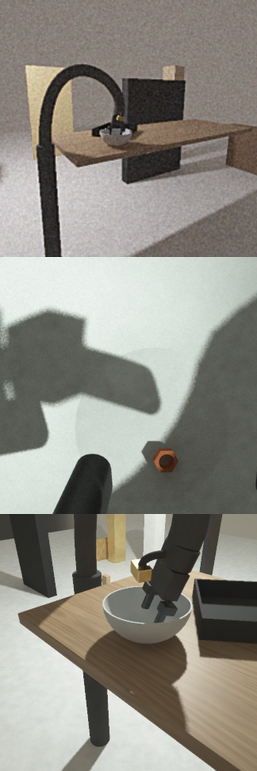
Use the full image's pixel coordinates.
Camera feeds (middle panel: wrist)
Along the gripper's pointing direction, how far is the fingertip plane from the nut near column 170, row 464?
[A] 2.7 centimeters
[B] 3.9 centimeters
A
